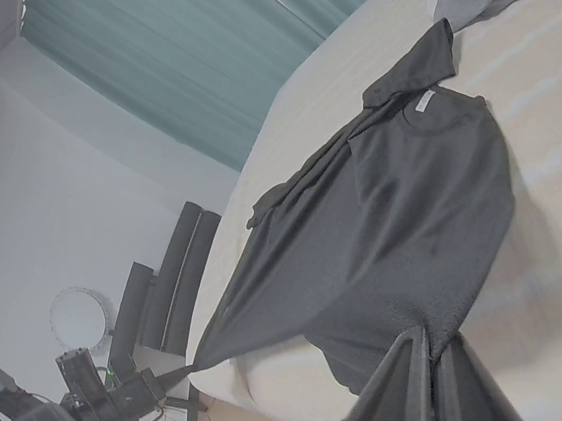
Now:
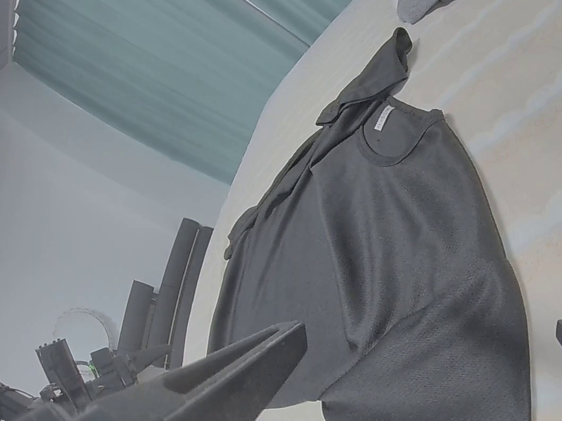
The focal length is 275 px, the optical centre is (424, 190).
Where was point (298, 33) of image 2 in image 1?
[315, 26]
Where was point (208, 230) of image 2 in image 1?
[212, 214]
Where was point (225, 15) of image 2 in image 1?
[243, 1]
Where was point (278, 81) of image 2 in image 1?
[292, 70]
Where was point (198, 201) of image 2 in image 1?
[203, 185]
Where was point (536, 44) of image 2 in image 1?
out of view
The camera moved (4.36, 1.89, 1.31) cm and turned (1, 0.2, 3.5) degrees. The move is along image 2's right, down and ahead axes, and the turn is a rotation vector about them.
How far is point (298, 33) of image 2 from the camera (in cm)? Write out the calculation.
Same point in image 1: (315, 26)
Lens distortion: too large to triangulate
Estimated depth ≈ 142.3 cm
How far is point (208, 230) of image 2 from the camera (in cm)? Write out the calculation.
Same point in image 1: (212, 214)
Lens distortion: too large to triangulate
Estimated depth ≈ 197.9 cm
